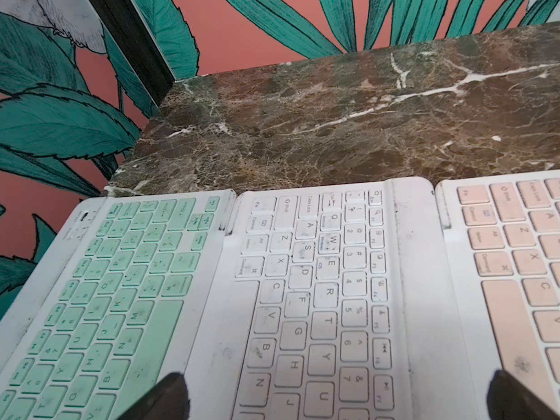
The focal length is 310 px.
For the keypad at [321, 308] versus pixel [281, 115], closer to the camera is the keypad at [321, 308].
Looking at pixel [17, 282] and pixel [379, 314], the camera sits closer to pixel [379, 314].
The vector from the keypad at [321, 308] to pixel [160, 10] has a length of 400 millimeters.
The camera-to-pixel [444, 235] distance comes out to 174 millimeters.
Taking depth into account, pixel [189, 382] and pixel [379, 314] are 107 millimeters apart.
